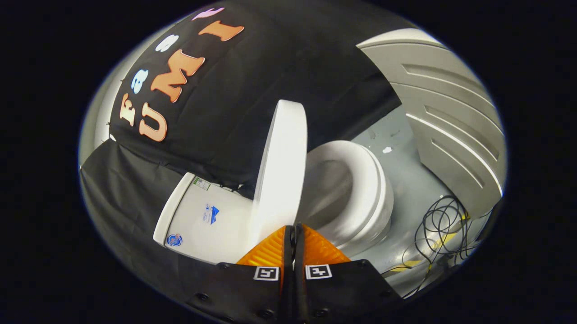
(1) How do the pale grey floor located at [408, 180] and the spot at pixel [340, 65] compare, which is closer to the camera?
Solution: the pale grey floor located at [408, 180]
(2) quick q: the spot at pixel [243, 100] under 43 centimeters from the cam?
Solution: no
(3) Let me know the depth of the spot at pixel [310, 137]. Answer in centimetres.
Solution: around 103.6 centimeters
